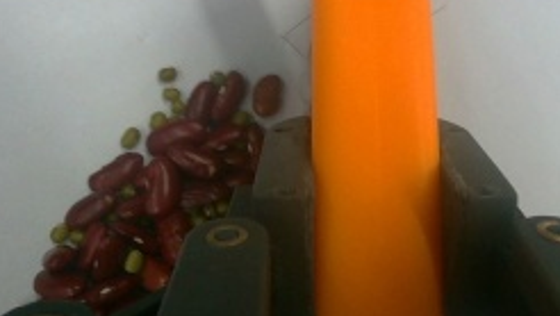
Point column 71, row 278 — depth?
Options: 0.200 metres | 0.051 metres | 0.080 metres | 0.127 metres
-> 0.127 metres
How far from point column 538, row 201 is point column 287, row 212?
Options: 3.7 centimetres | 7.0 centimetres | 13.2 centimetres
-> 13.2 centimetres
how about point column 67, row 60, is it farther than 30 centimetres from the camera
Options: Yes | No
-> No
